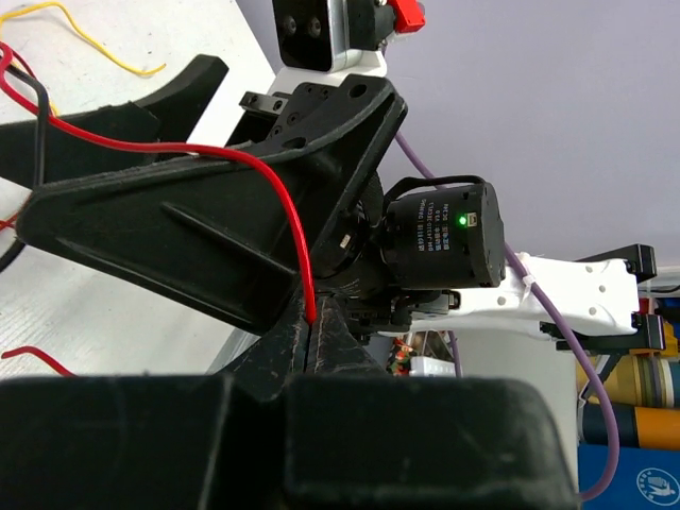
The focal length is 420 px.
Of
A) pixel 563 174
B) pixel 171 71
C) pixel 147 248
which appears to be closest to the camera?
pixel 147 248

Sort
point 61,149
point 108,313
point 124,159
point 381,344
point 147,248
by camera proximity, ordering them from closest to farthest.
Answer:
1. point 147,248
2. point 61,149
3. point 124,159
4. point 108,313
5. point 381,344

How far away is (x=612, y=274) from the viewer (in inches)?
13.84

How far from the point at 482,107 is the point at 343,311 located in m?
0.468

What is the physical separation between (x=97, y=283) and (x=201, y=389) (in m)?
0.406

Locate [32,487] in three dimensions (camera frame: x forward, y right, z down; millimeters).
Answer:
(30, -22, 16)

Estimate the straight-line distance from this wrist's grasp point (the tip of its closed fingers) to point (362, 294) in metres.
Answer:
0.126

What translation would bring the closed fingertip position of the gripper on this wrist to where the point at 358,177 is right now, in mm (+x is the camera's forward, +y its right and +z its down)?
(2, 15, -46)

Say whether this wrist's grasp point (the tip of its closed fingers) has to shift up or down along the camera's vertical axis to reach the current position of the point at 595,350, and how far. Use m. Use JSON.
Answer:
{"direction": "down", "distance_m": 0.068}

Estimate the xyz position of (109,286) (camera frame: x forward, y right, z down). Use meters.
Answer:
(0.397, -0.213, 0.026)

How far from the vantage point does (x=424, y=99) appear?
2.099 feet

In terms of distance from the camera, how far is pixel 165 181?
117mm

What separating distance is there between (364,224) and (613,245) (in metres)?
0.691

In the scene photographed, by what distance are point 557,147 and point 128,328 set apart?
63.2 centimetres

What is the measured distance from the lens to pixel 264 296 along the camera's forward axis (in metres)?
0.146

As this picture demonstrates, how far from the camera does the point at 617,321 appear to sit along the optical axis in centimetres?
34.3

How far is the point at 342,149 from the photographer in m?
0.152

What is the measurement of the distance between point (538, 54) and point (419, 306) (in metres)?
0.443

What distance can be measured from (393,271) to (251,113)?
11.5cm

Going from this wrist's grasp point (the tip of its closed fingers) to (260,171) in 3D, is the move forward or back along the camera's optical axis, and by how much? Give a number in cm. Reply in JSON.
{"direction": "back", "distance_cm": 2.1}

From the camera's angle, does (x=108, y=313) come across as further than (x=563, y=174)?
No

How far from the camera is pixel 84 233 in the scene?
107 millimetres

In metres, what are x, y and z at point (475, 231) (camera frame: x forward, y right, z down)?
(0.204, 0.070, -0.014)

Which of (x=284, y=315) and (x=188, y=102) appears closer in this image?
(x=284, y=315)

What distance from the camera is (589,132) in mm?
593

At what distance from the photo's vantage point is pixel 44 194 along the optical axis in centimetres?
9.9

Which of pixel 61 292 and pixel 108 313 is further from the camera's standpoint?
pixel 108 313
